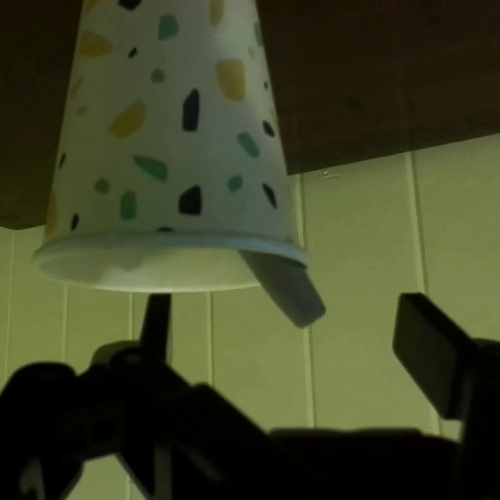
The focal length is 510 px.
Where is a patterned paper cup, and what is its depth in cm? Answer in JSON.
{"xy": [171, 193], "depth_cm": 13.6}
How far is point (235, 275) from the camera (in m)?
0.203
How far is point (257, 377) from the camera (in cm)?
40.3
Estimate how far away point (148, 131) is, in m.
0.142
